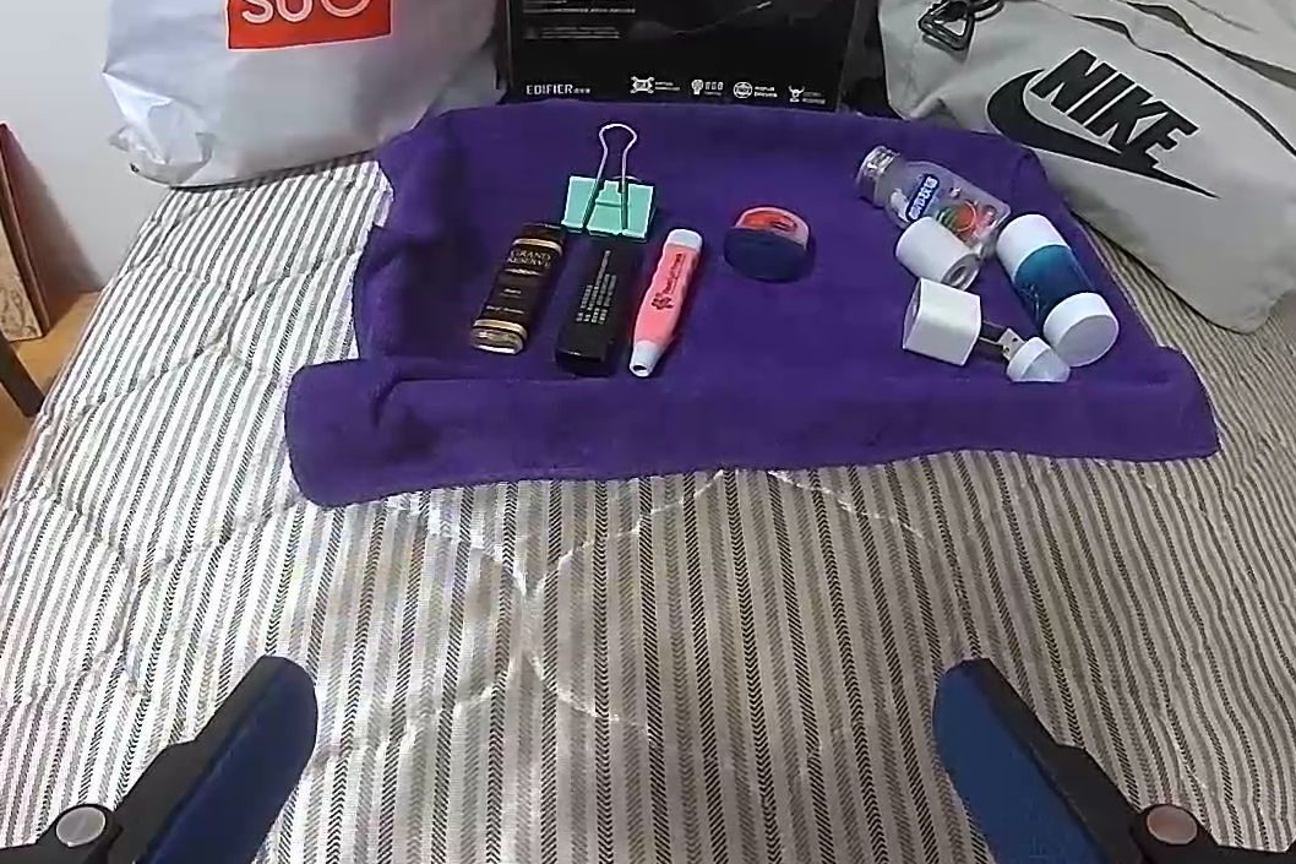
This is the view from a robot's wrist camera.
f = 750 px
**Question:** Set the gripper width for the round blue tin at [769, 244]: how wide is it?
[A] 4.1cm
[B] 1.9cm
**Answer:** [A] 4.1cm

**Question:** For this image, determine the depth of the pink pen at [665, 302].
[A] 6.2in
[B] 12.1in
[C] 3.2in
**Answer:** [B] 12.1in

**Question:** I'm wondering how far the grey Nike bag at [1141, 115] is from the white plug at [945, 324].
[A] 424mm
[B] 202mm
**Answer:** [B] 202mm

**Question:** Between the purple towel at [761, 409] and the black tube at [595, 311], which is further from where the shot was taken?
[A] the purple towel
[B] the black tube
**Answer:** [B] the black tube

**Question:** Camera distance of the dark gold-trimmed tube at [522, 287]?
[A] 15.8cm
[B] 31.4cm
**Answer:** [B] 31.4cm

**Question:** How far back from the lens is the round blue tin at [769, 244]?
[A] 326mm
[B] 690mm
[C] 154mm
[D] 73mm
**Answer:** [A] 326mm

